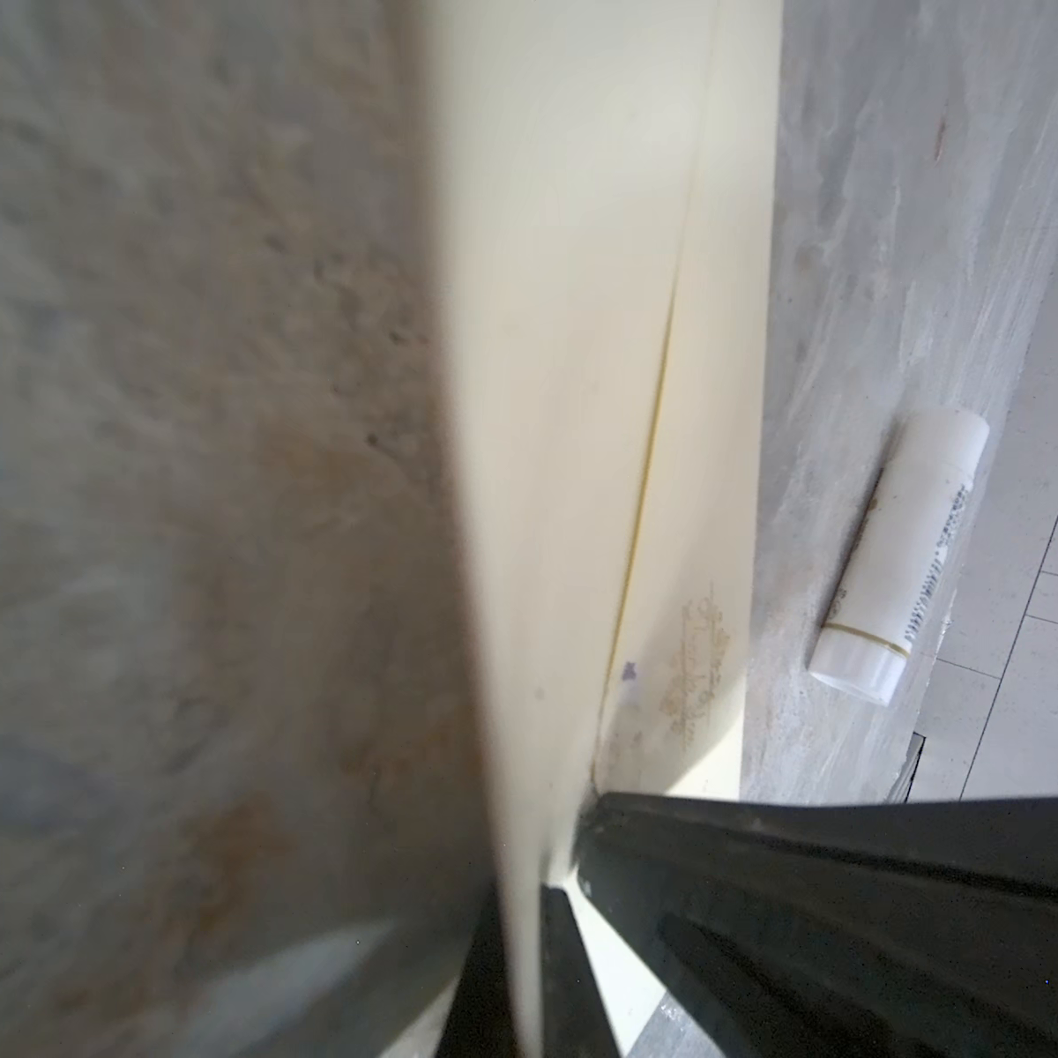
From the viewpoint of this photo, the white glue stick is 0.184 meters away.
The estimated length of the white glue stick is 0.095 meters.
